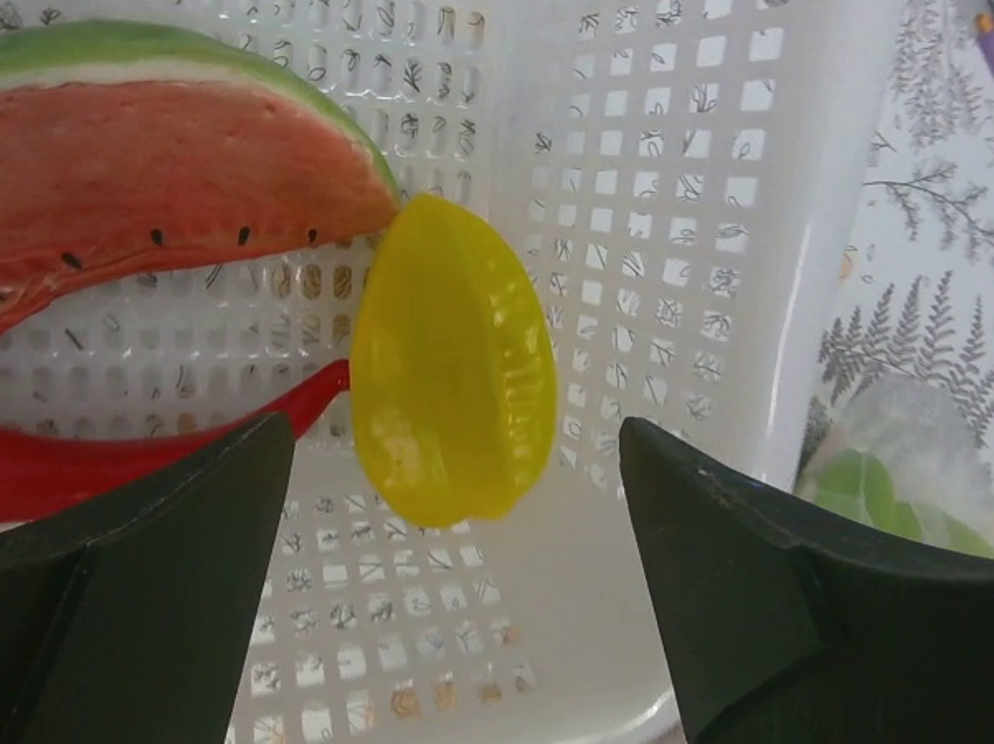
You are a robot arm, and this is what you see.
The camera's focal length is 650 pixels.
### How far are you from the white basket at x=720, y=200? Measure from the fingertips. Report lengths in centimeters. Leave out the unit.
8.3

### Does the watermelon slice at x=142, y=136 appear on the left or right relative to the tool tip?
left

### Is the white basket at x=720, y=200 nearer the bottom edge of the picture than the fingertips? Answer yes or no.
no

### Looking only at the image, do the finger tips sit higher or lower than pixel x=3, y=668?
higher

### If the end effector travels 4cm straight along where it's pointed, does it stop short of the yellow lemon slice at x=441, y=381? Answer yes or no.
no

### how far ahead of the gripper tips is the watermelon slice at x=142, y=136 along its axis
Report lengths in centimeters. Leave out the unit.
4.6

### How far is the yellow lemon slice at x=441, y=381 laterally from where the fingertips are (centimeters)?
left 0.4

